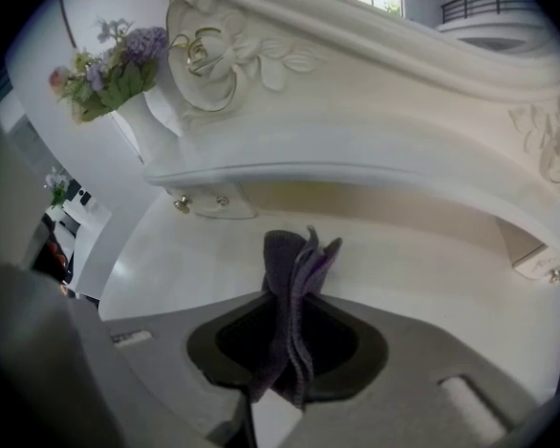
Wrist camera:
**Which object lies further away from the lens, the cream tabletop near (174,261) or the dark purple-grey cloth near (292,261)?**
the cream tabletop

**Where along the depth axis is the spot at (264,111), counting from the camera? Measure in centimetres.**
roughly 16.2 centimetres

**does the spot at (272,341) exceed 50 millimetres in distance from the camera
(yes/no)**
yes

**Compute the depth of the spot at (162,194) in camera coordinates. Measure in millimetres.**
roughly 300 millimetres

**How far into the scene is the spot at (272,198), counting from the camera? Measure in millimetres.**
roughly 200 millimetres

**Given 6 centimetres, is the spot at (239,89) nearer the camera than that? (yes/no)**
no

